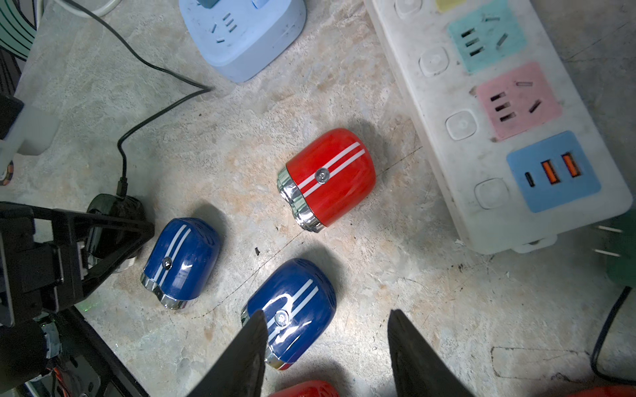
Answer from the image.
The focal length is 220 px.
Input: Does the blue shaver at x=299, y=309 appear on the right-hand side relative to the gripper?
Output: No.
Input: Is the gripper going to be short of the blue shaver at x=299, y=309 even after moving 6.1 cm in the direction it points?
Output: No.
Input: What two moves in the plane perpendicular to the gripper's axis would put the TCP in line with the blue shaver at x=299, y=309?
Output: Left by 1.8 cm and down by 5.2 cm.
